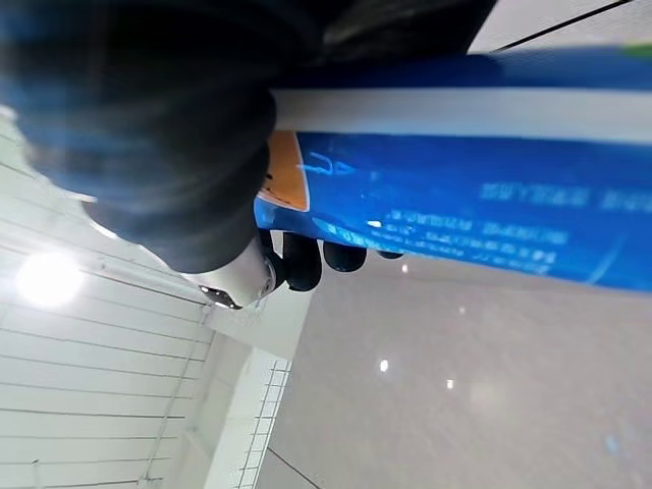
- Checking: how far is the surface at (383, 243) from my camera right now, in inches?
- Approximately 3.5 inches.
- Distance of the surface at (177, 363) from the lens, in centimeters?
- Approximately 247.3 centimeters.
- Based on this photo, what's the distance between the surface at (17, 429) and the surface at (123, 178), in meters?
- Approximately 2.511 meters.
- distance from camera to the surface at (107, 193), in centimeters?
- Approximately 6.2 centimeters.
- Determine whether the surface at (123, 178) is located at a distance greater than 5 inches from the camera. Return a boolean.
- False
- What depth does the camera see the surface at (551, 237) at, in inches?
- Approximately 2.7 inches.
